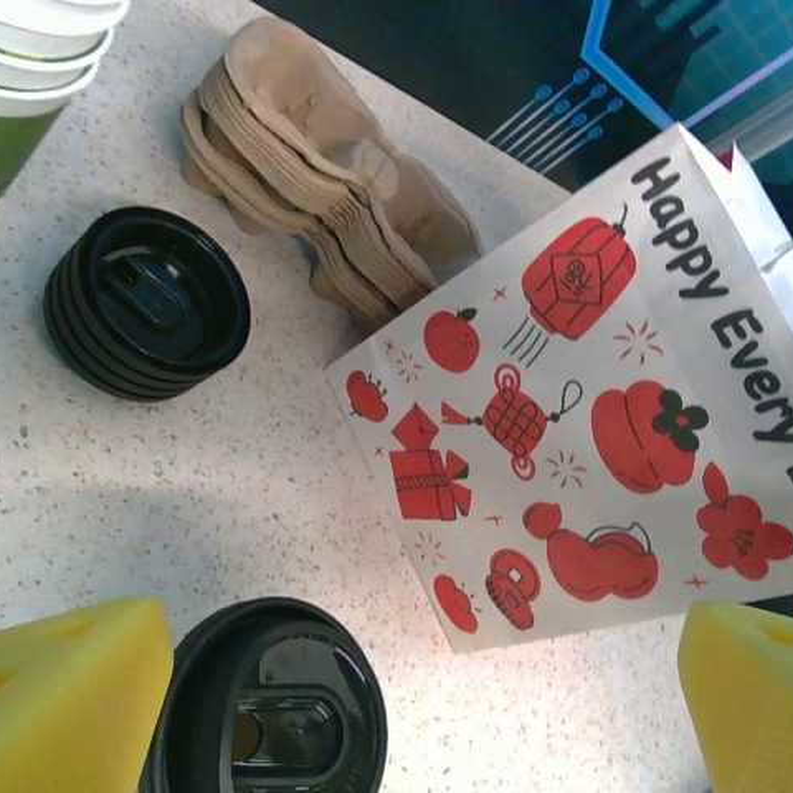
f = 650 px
### If you stood in front of the camera, facing it, which way, right or left, would you turn your head to look straight at the bag seen at [603, 441]?
Left.

### If the goal is to get the black lid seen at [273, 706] farther from the photo's vertical midline, should I tap its left or right side?
Right.

